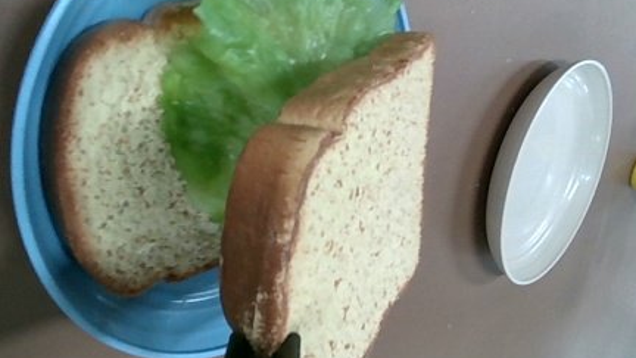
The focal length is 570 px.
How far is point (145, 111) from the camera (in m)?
0.200
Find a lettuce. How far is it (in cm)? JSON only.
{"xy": [299, 2], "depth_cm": 17.4}
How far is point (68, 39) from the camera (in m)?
0.187
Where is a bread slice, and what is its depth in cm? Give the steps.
Pixel: (133, 230)
Edges: (117, 21), (142, 288)
Size in the image = √((142 − 117)² + (288 − 21)²) = 268 px
Physical size ≈ 10.2 cm
Depth = focal length × physical size ÷ size in the image = 570 × 10.2 ÷ 268 = 21.7 cm
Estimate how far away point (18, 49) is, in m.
0.190
